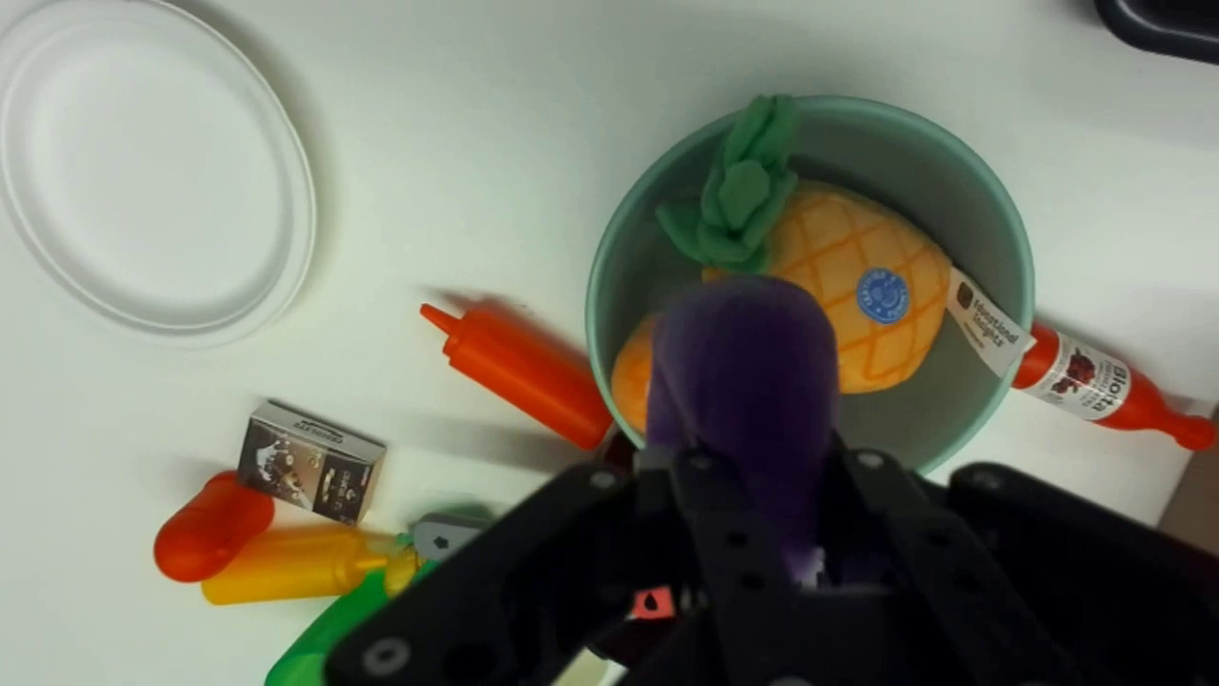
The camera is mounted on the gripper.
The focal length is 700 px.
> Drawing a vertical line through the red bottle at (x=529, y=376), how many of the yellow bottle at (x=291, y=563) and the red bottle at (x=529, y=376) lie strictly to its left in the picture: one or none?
one
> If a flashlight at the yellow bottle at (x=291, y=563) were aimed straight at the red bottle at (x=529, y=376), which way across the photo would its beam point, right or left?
right
